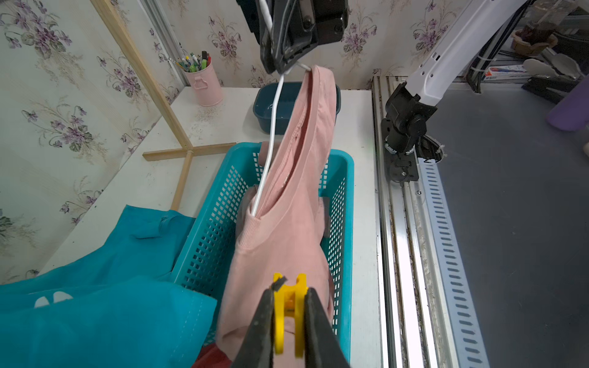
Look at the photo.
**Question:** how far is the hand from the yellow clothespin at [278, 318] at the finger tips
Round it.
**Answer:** 1 cm

